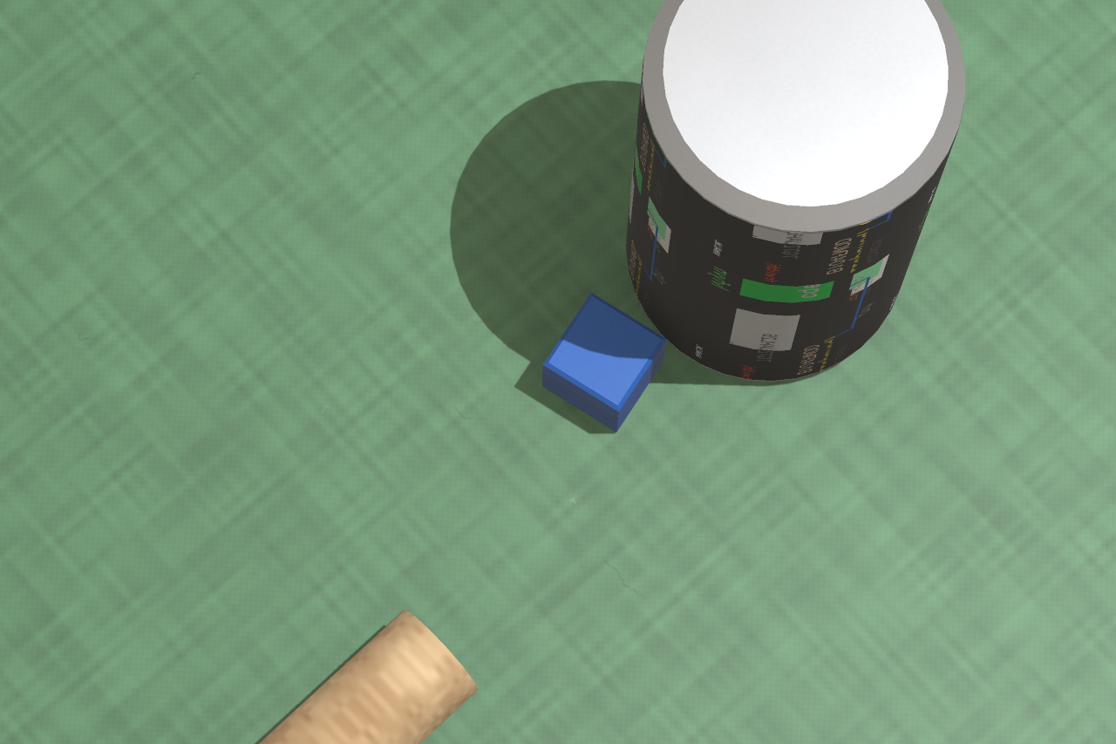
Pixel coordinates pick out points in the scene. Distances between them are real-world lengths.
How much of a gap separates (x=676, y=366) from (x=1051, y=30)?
0.125 metres

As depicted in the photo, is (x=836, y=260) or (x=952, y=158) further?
(x=952, y=158)

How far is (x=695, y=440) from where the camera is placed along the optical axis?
798mm

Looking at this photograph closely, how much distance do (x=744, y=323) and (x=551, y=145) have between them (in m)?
0.087

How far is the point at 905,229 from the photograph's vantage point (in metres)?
0.717

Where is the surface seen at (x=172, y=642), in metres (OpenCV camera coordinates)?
(-0.089, 0.062, 0.784)

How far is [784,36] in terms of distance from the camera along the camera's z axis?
0.695 meters

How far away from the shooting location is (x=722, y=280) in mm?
732

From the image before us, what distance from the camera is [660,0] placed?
0.827 meters

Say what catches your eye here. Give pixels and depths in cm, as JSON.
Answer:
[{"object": "cube", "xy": [603, 361], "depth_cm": 78.1}]

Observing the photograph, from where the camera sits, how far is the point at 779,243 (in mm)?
696

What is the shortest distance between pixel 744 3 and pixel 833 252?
54mm

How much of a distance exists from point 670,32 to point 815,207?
47 mm

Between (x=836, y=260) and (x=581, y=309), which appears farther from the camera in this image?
(x=581, y=309)

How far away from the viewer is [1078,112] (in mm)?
821

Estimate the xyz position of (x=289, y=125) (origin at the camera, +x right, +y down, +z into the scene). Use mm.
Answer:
(-64, -59, 818)

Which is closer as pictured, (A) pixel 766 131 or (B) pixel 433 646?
(A) pixel 766 131

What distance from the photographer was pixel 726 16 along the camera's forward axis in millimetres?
696
